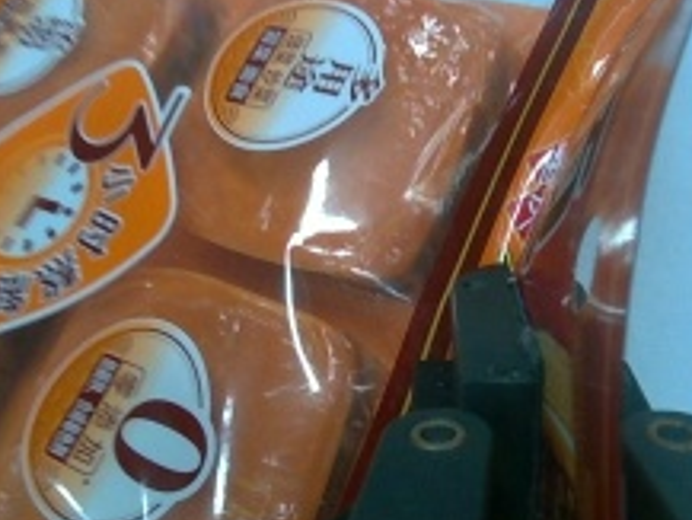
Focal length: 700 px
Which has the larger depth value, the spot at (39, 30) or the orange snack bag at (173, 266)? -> The spot at (39, 30).
